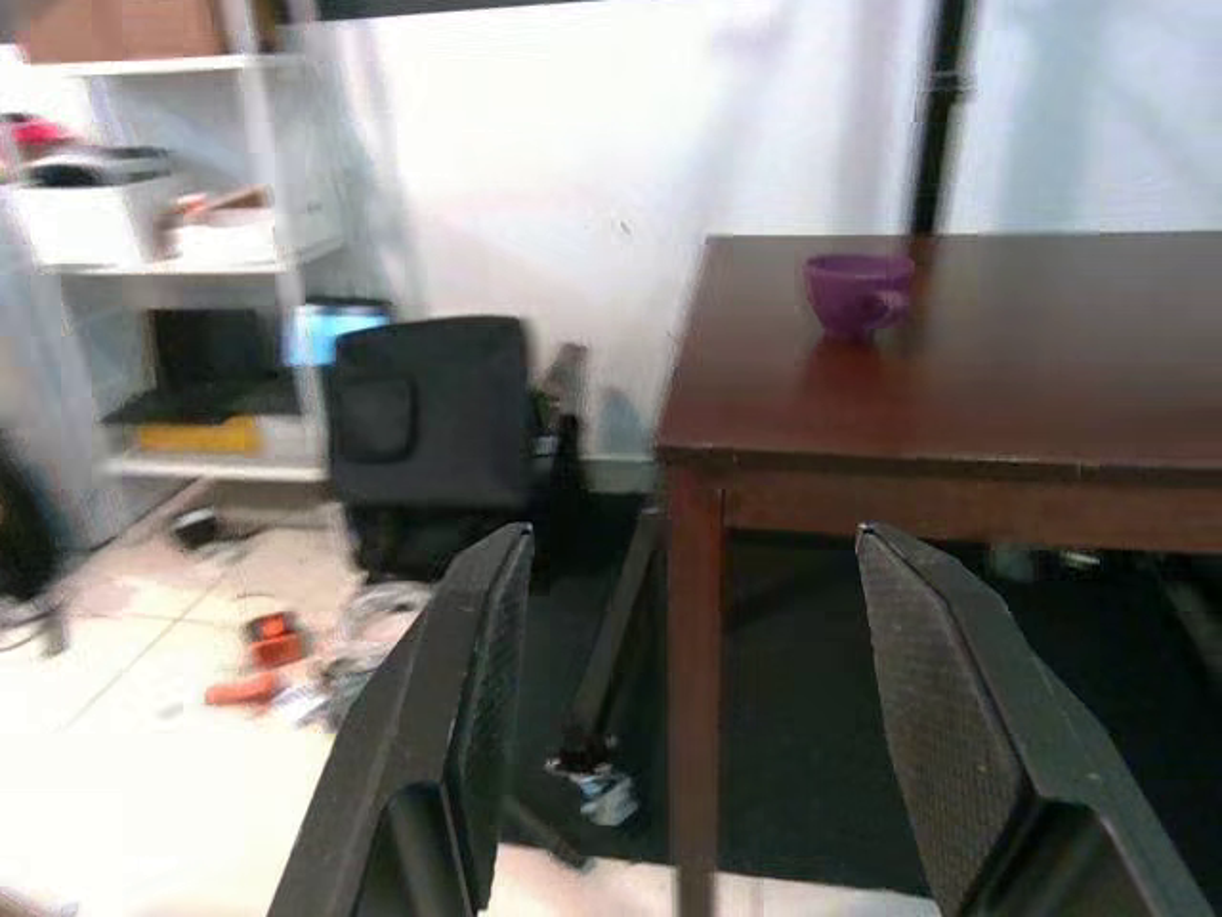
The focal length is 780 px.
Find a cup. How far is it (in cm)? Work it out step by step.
Position in the image: (854, 293)
Opposite edges: (808, 299), (909, 299)
Apparent span = 909 - 808 = 101 px
True span ≈ 7.9 cm
Depth = focal length * true span / apparent span = 780 * 7.9 / 101 = 61.0 cm
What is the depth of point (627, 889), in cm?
87.1
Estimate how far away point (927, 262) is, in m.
0.872
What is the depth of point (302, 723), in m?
1.103
